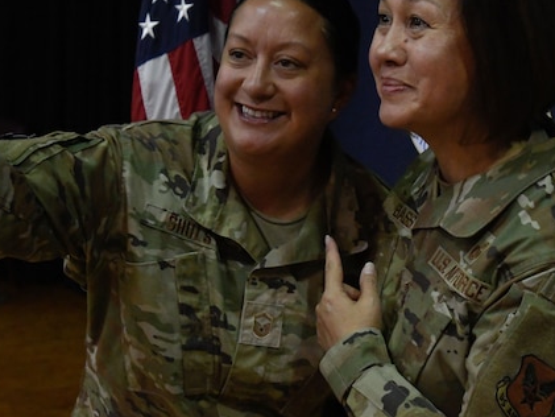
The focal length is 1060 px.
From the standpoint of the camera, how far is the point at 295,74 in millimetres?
1572

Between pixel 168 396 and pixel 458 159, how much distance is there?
1.81 ft

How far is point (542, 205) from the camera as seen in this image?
4.09 feet

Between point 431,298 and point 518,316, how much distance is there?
0.18 metres

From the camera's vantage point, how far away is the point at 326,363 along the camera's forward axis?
4.43 feet

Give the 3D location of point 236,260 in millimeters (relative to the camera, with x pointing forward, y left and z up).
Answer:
(1594, 61, -78)

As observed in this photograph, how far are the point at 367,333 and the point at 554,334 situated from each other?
261 mm

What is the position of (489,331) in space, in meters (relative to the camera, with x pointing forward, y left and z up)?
(1.20, -0.24, -0.14)

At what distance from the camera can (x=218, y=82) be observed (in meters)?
1.60

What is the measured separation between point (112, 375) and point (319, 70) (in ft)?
1.84

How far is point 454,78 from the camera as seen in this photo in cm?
130

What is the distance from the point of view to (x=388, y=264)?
4.96 ft

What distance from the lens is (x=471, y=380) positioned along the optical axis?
1201 mm

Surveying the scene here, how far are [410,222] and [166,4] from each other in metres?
1.84

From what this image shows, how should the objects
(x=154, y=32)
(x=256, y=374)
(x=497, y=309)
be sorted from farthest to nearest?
(x=154, y=32) → (x=256, y=374) → (x=497, y=309)

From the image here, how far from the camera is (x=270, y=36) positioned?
1565mm

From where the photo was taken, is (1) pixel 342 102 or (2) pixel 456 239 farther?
(1) pixel 342 102

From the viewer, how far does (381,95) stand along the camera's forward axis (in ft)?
4.53

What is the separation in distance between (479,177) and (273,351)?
0.41 metres

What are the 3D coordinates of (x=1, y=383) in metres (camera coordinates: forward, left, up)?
(3.97, 1.03, -0.65)

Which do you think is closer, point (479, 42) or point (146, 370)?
point (479, 42)

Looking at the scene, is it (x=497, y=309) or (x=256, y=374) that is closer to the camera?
(x=497, y=309)

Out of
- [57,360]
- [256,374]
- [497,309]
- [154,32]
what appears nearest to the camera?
[497,309]
